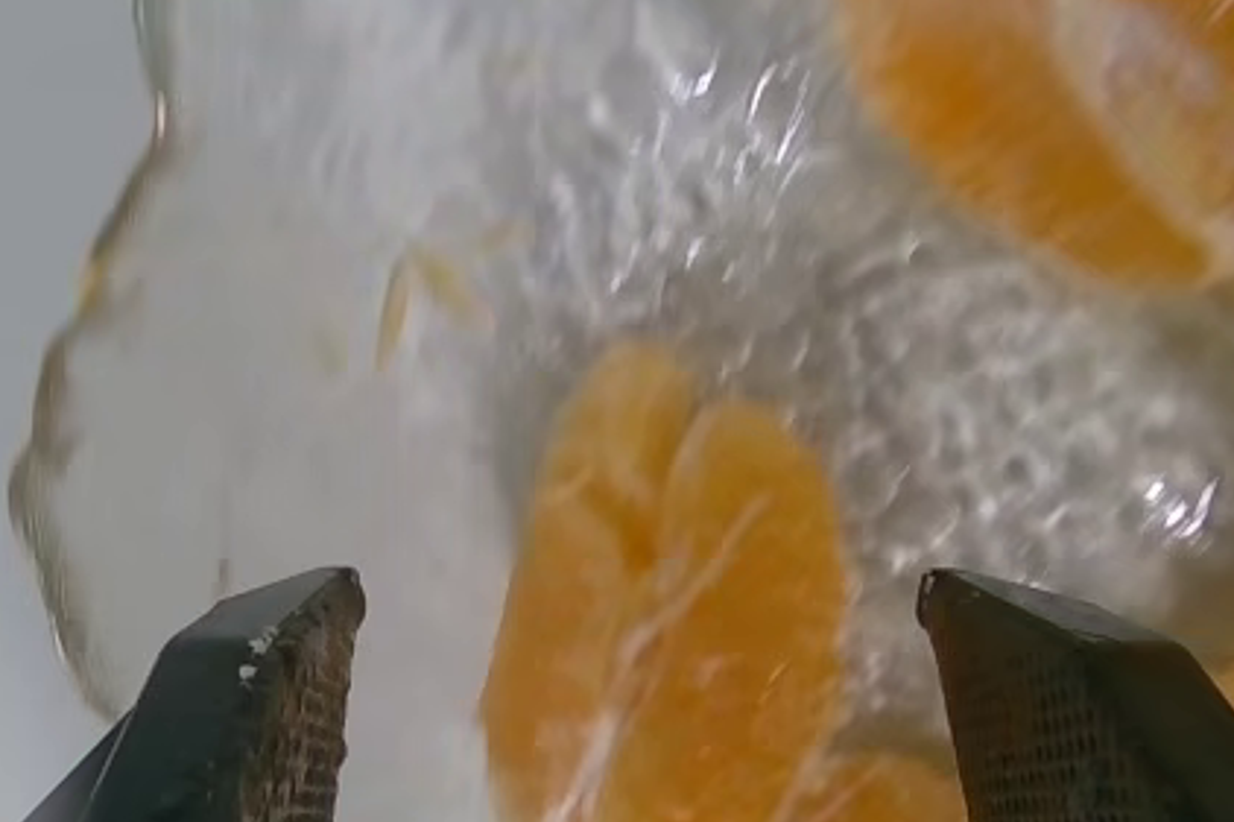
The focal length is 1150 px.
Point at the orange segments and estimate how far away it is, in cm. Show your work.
Location: (671, 647)
Edges: (511, 596), (839, 682)
Apparent size = sqrt((839 - 511)^2 + (682 - 596)^2) = 339 px
True size: about 4.2 cm
Depth = focal length * true size / apparent size = 1150 * 4.2 / 339 = 14.2 cm
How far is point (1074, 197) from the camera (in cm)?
12.0
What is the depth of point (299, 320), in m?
0.168
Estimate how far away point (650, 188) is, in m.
0.144
